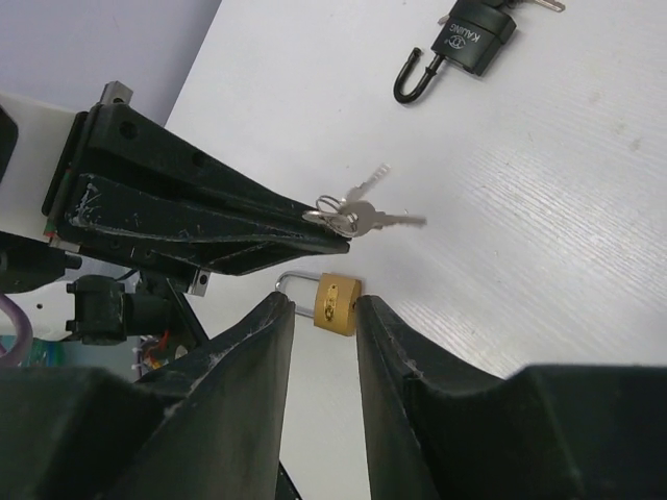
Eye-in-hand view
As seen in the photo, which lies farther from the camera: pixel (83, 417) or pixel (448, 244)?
Pixel (448, 244).
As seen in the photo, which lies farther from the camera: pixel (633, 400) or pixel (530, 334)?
Pixel (530, 334).
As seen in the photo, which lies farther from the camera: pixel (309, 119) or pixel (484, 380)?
Pixel (309, 119).
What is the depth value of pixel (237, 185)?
About 193 millimeters.
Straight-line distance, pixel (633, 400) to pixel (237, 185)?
About 179 millimeters.
